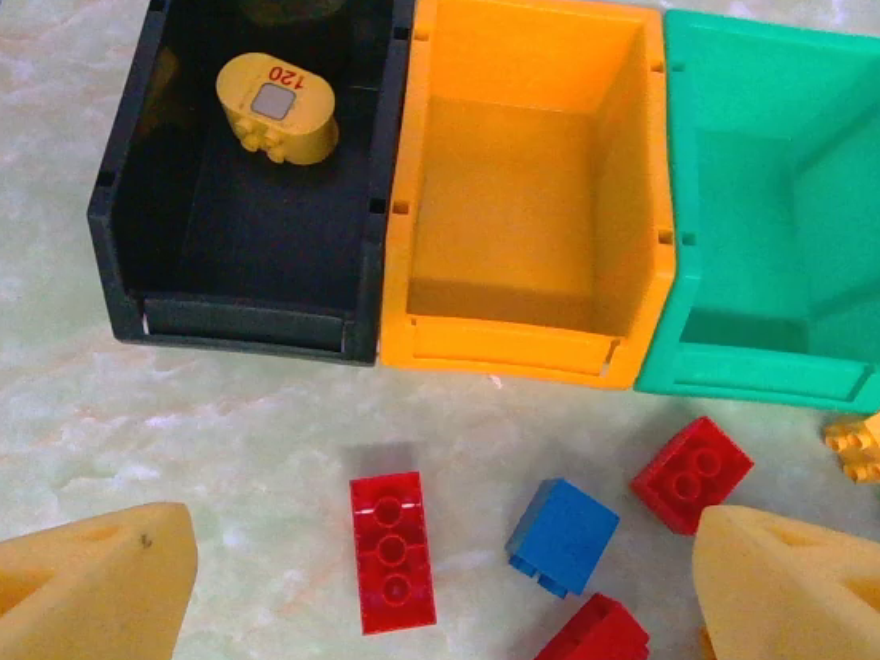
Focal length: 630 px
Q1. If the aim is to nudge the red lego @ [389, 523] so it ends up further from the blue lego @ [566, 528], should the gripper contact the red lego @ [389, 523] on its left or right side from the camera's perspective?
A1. right

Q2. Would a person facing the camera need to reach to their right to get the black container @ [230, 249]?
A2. yes

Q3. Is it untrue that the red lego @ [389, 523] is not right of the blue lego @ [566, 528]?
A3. no

